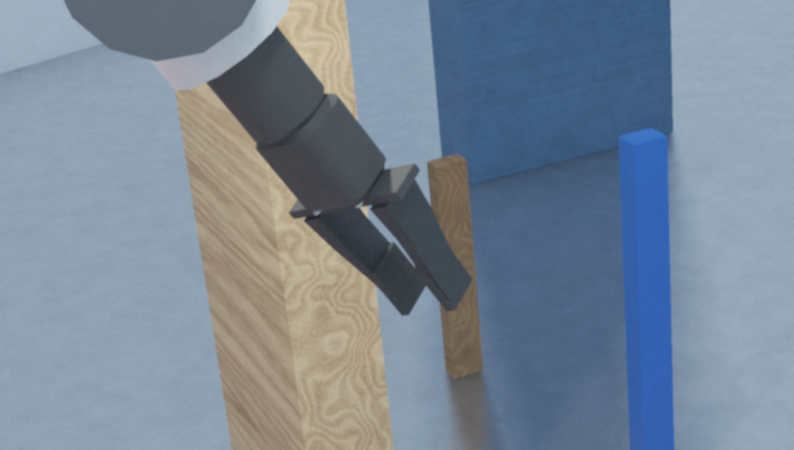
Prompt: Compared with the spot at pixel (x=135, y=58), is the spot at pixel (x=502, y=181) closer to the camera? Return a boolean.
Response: true

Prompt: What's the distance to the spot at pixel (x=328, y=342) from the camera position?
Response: Roughly 1.75 m.

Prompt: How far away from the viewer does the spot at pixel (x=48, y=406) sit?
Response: Maybe 2.65 m.

